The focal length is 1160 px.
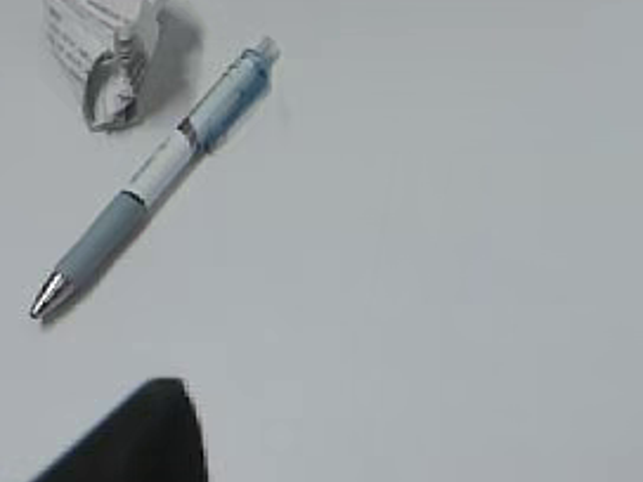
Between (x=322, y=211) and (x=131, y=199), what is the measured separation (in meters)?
0.067

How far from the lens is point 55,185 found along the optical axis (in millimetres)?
443

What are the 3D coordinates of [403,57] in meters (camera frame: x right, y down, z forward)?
(0.033, -0.074, 0.468)

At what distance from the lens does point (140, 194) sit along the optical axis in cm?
42.7

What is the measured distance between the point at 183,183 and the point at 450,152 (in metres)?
0.099

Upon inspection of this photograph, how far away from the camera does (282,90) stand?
0.462m

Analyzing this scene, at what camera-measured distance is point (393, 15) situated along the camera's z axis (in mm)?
483

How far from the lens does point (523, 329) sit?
38.7 cm

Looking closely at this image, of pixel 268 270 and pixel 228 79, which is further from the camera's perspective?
pixel 228 79

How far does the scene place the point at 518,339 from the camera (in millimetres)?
386

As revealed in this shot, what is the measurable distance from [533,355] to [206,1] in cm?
21.5

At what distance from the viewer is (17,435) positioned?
1.258 feet

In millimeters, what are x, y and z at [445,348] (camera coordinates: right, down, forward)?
(41, 36, 386)

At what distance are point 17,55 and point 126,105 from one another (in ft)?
0.195

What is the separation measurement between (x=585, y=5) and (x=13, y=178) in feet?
0.775

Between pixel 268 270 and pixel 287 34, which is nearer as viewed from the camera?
pixel 268 270

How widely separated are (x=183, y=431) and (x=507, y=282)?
0.298 meters

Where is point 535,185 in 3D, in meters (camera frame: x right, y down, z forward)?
(0.079, -0.021, 0.424)

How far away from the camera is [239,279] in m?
0.411

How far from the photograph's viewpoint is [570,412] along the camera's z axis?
1.205 ft

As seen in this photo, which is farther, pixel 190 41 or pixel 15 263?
pixel 190 41
